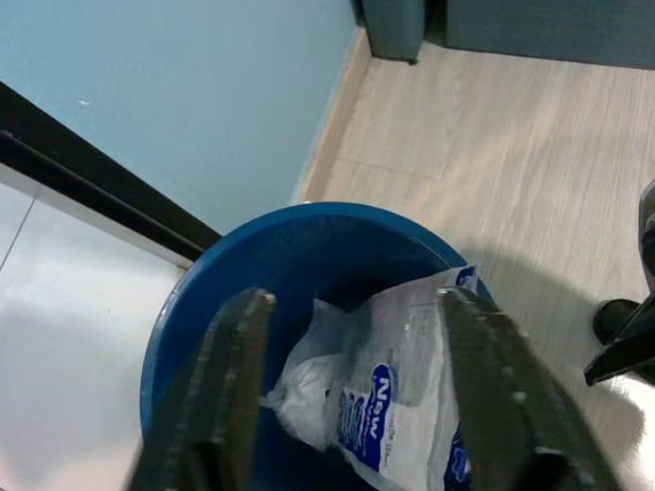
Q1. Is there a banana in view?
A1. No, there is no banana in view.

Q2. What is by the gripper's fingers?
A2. A crumpled white and clear plastic wrapper with blue printing is between or just below the fingers.

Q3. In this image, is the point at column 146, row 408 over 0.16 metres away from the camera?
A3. Yes.

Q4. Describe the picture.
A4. A gripper with two dark fingers is over a round blue bin containing crumpled plastic packaging, standing on a light wood-look floor beside a pale blue wall.

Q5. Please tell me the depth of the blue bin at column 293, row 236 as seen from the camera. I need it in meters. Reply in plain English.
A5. Depth: 0.44 metres.

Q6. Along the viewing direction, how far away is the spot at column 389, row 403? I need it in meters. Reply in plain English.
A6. Approximately 0.43 metres.

